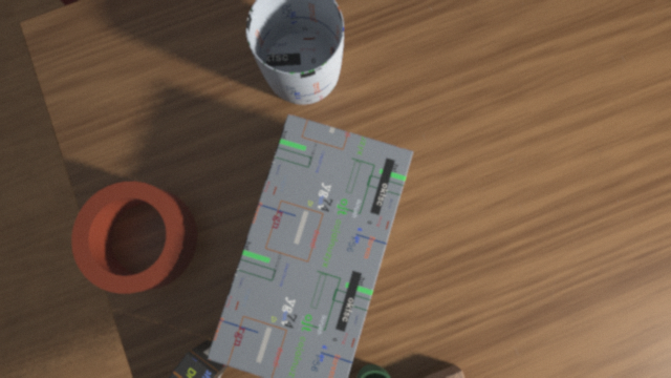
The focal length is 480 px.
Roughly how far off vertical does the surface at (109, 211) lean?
0 deg.
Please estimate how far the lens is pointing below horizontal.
82 deg.
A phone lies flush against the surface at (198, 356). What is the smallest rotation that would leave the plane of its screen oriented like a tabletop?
89 deg.
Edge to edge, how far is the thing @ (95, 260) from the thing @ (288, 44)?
0.154 metres.
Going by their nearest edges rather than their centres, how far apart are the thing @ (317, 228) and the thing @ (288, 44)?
0.032 metres.
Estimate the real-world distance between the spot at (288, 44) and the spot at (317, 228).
0.226 metres.
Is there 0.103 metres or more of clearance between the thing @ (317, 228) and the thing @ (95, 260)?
No.
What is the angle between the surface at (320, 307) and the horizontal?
0 deg.
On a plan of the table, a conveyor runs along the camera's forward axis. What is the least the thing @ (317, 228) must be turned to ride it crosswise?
73 deg.
